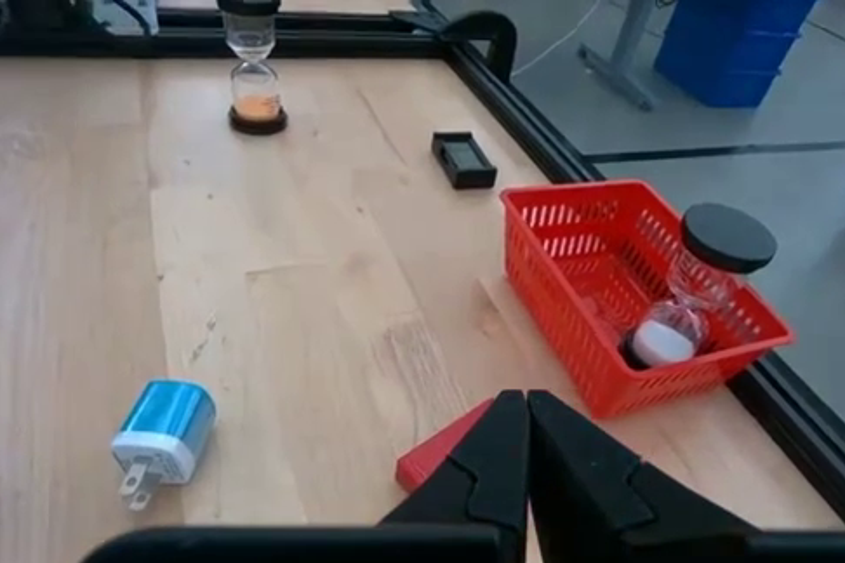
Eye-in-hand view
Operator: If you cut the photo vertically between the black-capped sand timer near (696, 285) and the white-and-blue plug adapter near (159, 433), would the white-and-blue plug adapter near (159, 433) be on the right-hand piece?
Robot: no
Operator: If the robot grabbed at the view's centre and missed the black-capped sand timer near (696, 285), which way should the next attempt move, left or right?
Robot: right
